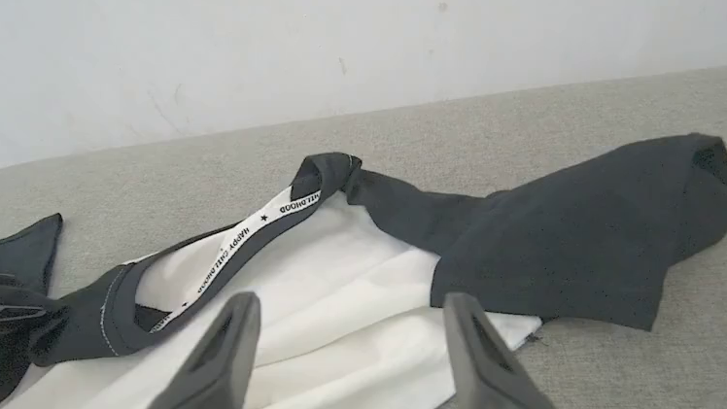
Input: Point (471, 160): less than 30 centimeters from camera? Yes or no?
Output: no
Input: Which one is farther, camera-wise: point (308, 378) or point (286, 108)?
Output: point (286, 108)
Input: Give the 3D distance separating point (18, 225) and point (286, 108). In cm, please.
Output: 34.3 centimeters
Input: So how far away from us is point (18, 225) in this picture? In cm, please.
Output: 43.2 centimeters
Input: Would you say point (227, 236) or point (475, 115) is farther from the camera?
Output: point (475, 115)
